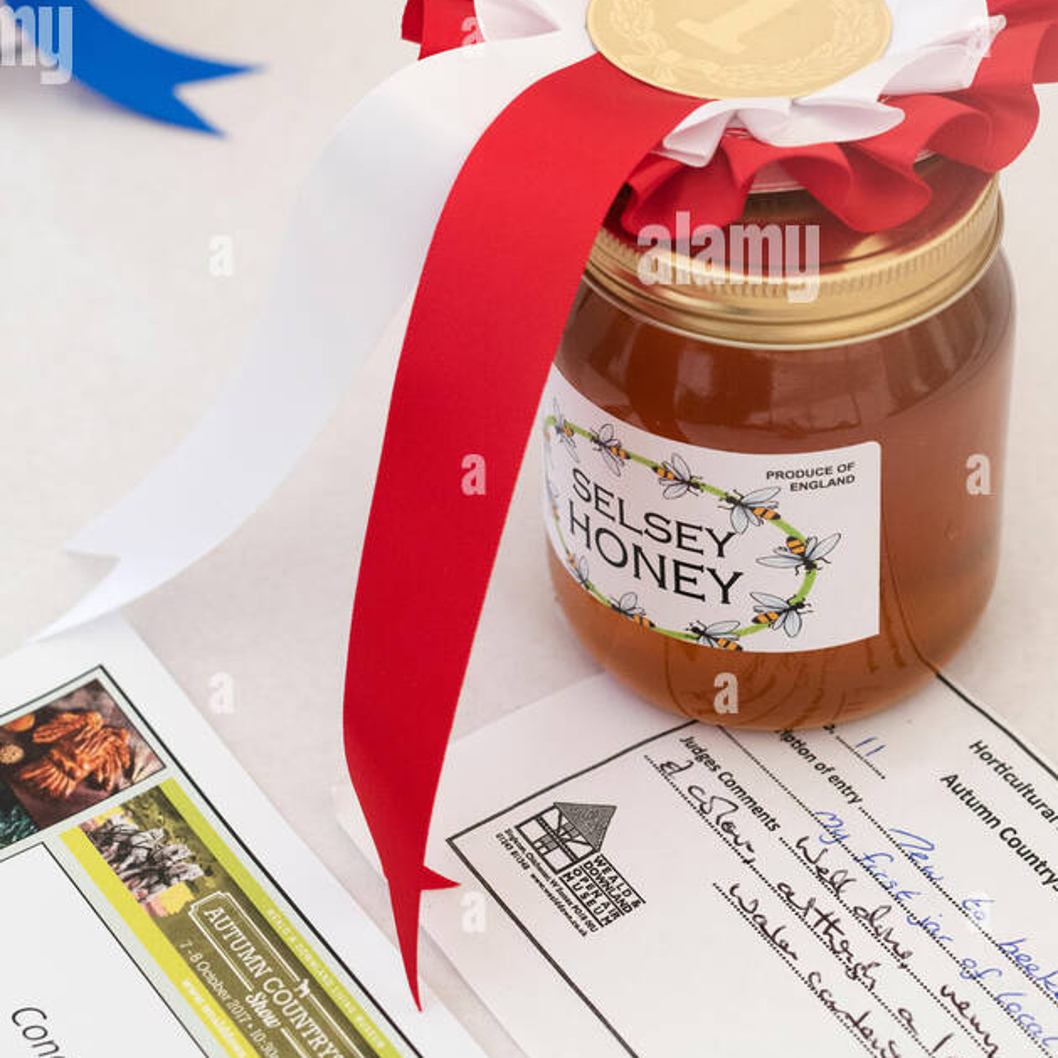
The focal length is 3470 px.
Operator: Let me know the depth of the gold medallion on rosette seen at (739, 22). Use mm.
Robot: 597
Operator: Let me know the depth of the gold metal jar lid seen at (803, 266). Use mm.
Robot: 565
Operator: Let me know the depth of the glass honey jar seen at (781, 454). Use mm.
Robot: 576
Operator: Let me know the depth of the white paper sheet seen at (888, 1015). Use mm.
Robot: 583
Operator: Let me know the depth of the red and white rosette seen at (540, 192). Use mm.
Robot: 568
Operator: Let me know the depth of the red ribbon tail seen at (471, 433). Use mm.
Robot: 576
